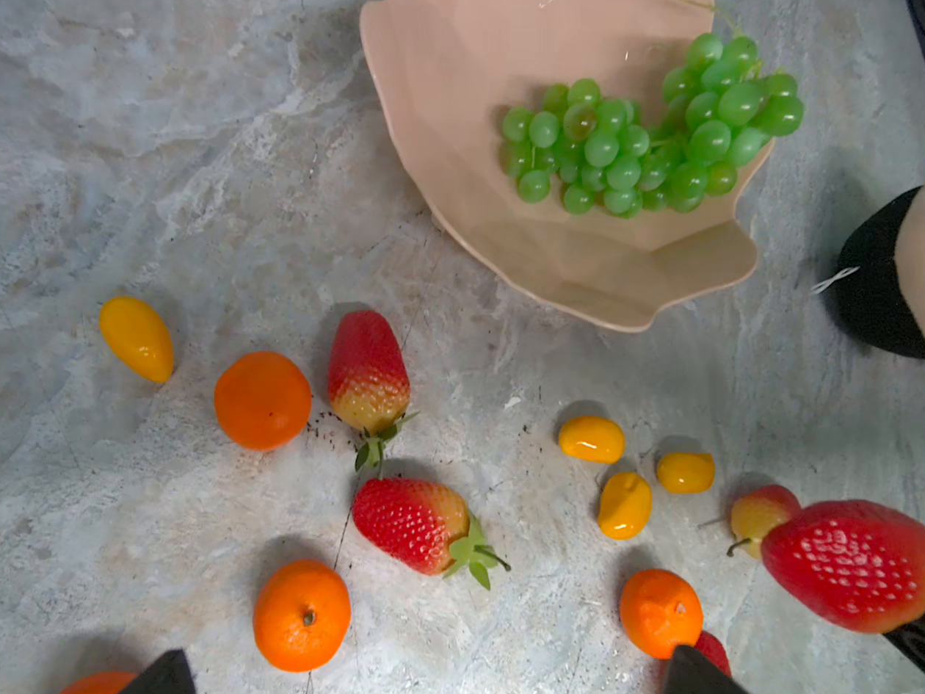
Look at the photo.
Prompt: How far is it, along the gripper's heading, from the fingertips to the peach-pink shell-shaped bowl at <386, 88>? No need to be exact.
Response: about 205 mm

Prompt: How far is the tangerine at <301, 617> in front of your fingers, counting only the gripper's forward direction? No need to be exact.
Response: about 82 mm

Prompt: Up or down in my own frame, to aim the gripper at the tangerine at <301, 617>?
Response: down

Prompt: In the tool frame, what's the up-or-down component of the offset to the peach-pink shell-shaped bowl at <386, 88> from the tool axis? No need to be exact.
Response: 100 mm up

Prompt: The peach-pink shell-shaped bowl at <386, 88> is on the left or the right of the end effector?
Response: left

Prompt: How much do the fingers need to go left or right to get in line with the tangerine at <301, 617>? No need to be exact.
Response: 54 mm left

